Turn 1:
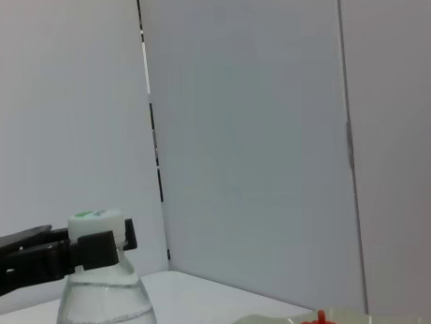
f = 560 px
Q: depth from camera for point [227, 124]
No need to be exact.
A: 752 millimetres
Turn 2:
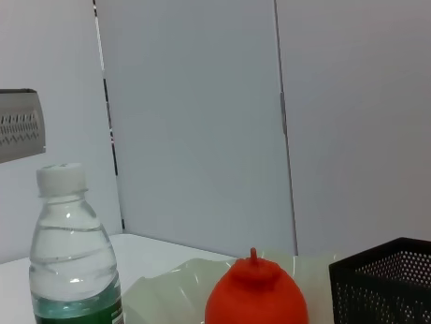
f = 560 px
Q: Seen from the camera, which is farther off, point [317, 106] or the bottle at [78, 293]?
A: Point [317, 106]
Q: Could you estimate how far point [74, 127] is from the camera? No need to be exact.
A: 927 millimetres
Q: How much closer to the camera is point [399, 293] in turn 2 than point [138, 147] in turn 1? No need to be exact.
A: 603 millimetres
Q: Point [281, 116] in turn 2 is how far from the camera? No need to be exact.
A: 660 millimetres
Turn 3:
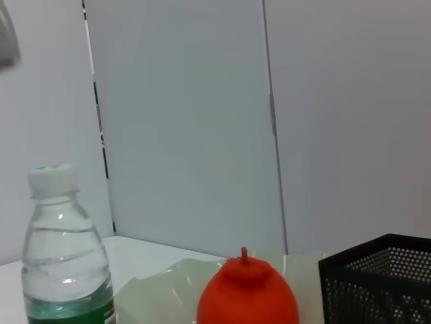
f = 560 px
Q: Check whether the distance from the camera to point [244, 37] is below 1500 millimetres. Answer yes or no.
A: Yes
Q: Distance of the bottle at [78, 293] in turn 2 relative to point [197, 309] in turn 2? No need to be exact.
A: 175 millimetres
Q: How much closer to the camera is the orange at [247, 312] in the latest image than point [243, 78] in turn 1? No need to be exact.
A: 254 millimetres
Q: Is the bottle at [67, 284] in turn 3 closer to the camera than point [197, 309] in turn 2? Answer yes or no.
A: Yes
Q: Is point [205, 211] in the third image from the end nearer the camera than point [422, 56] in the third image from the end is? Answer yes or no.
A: No
